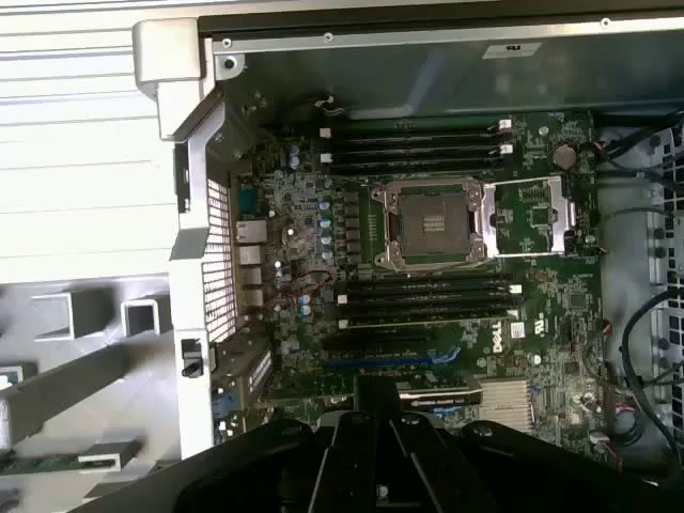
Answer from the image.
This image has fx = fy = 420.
I need to know: is the surface at column 271, row 162 nearer the camera than the surface at column 434, row 392 is?
no
I need to know: is the surface at column 2, row 158 nearer the camera than the surface at column 137, row 491 is?
no
Q: distance between the surface at column 2, row 158 and the surface at column 521, row 358? Report lengths in millimeters. Just the number.
494
how about the surface at column 460, row 119, is it farther than 200 mm from the camera
yes
For this image, determine the depth of the surface at column 45, row 50. Report lengths in millimeters. Just the number.
377
